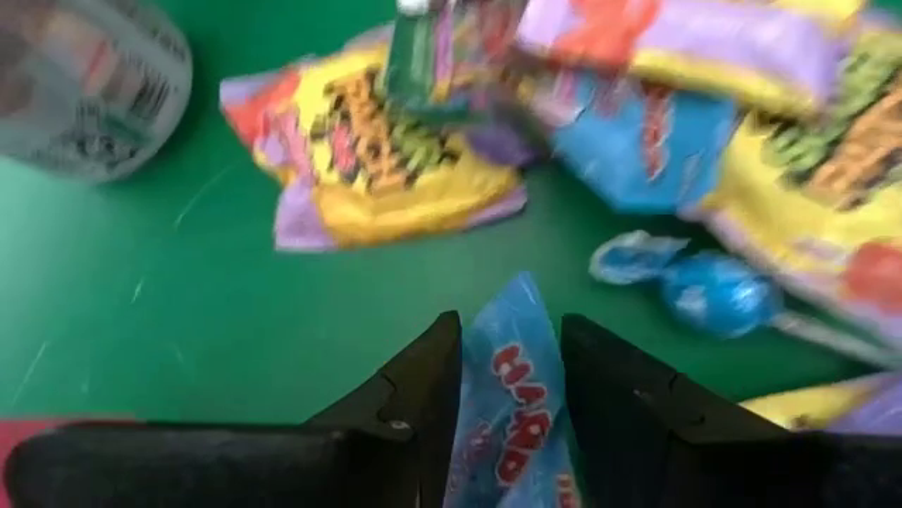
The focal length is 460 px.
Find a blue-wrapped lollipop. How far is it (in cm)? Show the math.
Location: (722, 297)
Opposite edges: (737, 336), (760, 275)
Apparent size = sqrt((760 - 737)^2 + (336 - 275)^2) = 65 px
Actual size ≈ 1.5 cm
Depth = focal length * actual size / apparent size = 460 * 1.5 / 65 = 10.6 cm
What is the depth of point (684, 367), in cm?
11.7
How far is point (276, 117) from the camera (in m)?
0.131
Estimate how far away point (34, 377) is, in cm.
14.9
